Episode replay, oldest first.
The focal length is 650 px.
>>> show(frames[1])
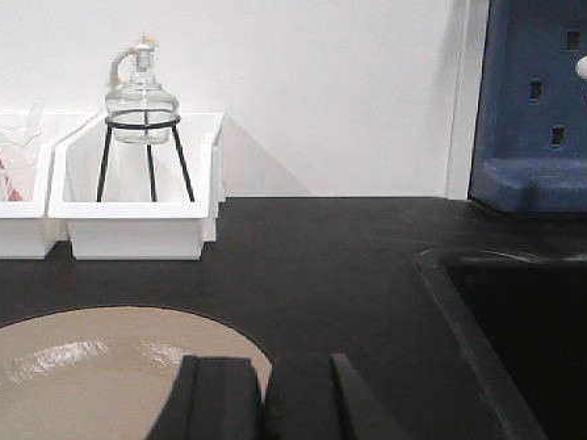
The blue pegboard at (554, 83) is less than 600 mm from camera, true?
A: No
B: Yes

A

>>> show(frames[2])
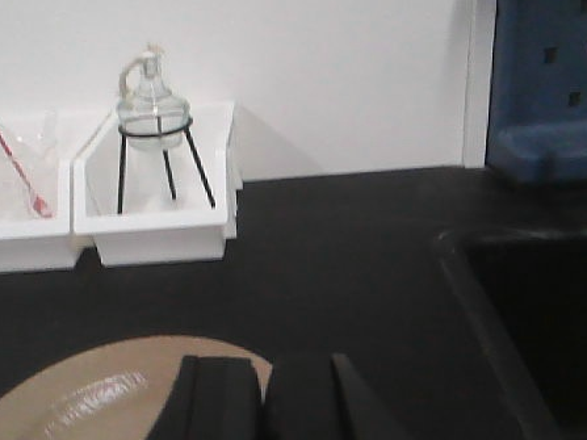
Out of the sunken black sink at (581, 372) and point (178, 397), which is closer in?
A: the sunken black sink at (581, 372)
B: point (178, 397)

B

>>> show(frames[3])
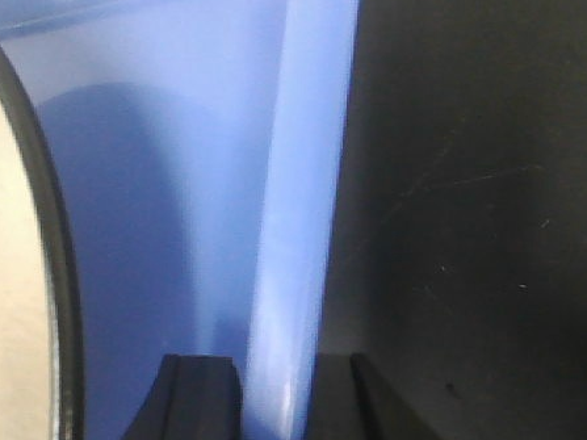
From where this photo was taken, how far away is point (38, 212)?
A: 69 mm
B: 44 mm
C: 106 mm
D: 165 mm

C

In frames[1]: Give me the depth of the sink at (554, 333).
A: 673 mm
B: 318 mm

A

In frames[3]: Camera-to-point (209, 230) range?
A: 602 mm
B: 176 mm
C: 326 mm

B

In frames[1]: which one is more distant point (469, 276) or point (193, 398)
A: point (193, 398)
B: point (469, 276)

B

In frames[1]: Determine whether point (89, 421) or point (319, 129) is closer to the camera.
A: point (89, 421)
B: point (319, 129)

A

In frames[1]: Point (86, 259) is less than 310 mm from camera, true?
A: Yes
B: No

B

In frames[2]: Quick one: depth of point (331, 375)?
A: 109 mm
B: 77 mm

A

